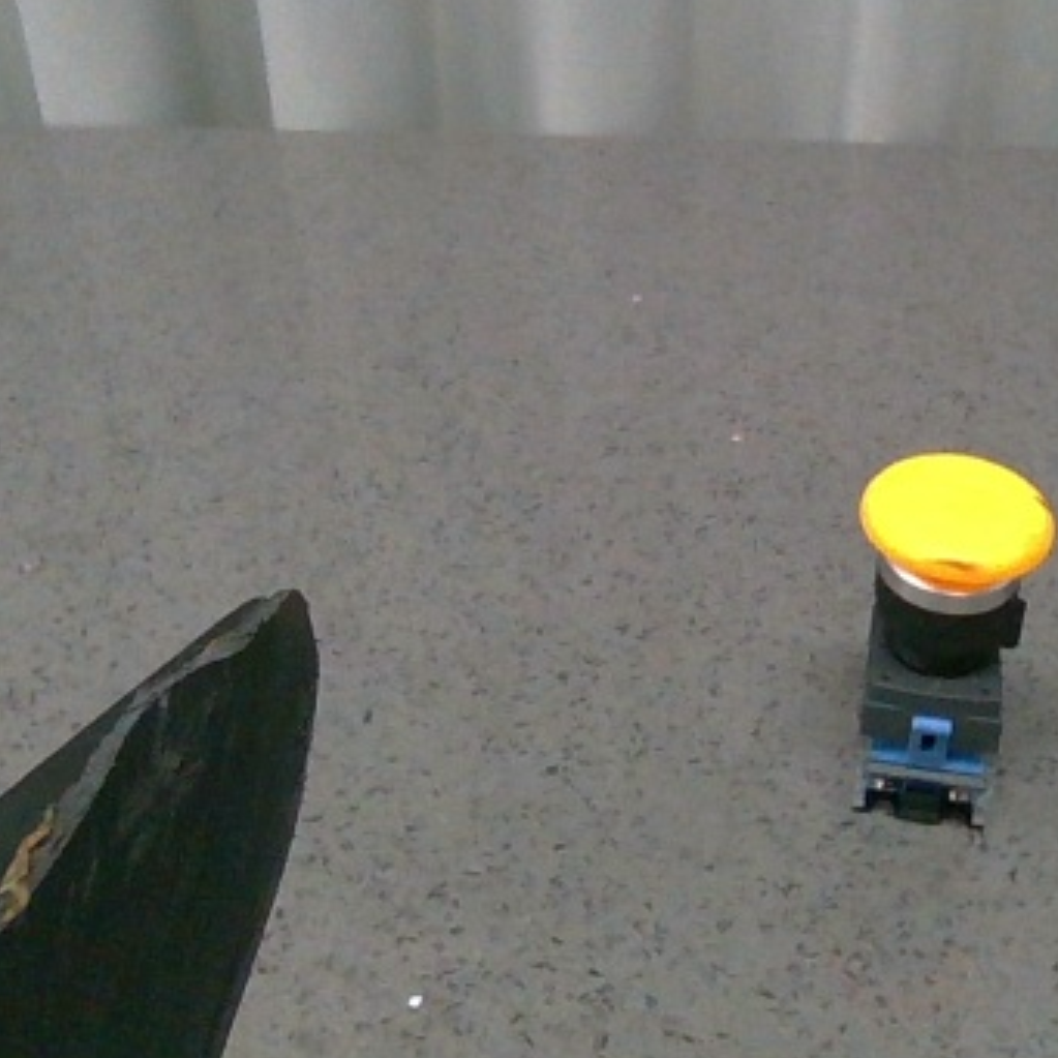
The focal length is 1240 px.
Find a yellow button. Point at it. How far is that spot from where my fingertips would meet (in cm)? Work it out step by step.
Where the fingertips would meet: pixel (816, 584), depth ~ 10.2 cm
Yellow button: pixel (957, 519), depth ~ 24.8 cm
Forward = object depth - fingertip depth = 24.8 - 10.2 = 14.6 cm
Right of the fingertips ~ 4.3 cm
Down from the fingertips ~ 1.4 cm
Straight-line distance = sqrt(forward**2 + right**2 + down**2) = sqrt(14.6**2 + 4.3**2 + 1.4**2) = 15.3 cm
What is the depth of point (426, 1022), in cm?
23.2
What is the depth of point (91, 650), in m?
0.319
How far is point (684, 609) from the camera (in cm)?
33.5
